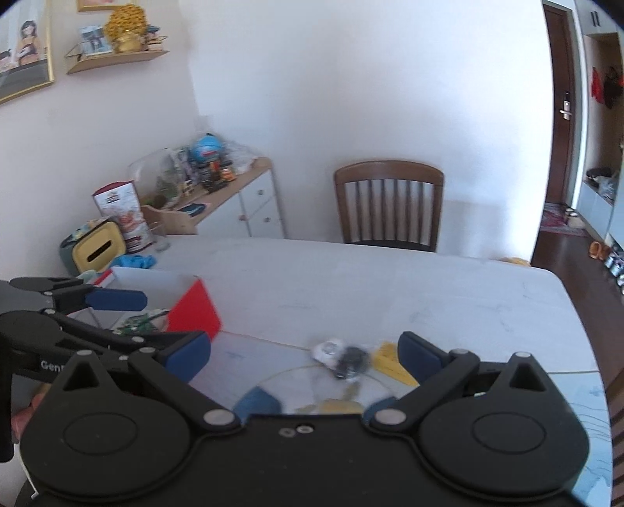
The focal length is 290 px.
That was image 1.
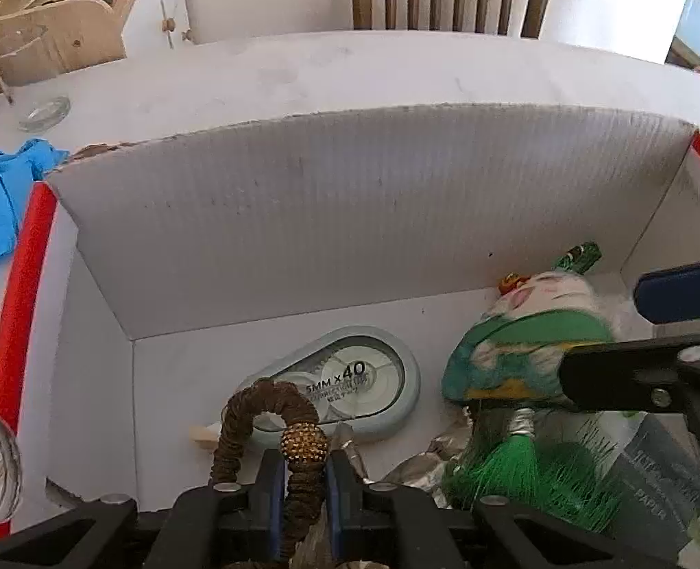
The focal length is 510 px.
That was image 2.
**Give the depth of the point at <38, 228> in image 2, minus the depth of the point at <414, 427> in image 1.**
0.094 metres

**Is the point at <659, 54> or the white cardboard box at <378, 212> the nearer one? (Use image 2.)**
the white cardboard box at <378, 212>

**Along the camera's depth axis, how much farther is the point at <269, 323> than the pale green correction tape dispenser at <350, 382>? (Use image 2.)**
0.033 metres

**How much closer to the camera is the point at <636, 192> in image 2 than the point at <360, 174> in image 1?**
0.920 metres

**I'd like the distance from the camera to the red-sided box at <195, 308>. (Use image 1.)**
0.436 metres

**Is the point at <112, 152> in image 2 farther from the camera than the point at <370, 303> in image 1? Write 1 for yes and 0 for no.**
0

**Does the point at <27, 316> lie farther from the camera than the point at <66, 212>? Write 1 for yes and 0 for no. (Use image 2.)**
0

